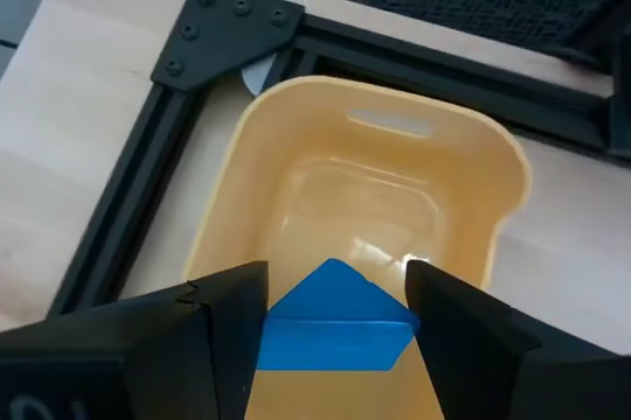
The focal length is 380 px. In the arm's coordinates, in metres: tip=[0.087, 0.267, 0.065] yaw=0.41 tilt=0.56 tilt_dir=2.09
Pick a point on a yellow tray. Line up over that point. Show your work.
Yellow tray: at (375, 175)
Where the gripper would land: (337, 279)
Error right in the picture ≈ 0.022 m
Error up in the picture ≈ 0.054 m
Picture right, in the arm's axes = (cos(yaw), sin(yaw)) = (cos(0.41), sin(0.41)) = (0.917, 0.399)
Picture up, in the arm's axes = (-sin(yaw), cos(yaw)) = (-0.399, 0.917)
Move = error right × picture right + error up × picture up = 0.022 × (0.917, 0.399) + 0.054 × (-0.399, 0.917) = (-0.001, 0.058) m
Goal = tip + move = (0.087, 0.267) + (-0.001, 0.058) = (0.086, 0.325) m
Length of the move = √((-0.001)² + 0.058²) = 0.058 m
Lined up before the move (within 0.02 m)? 0.058 ≥ 0.02, so no
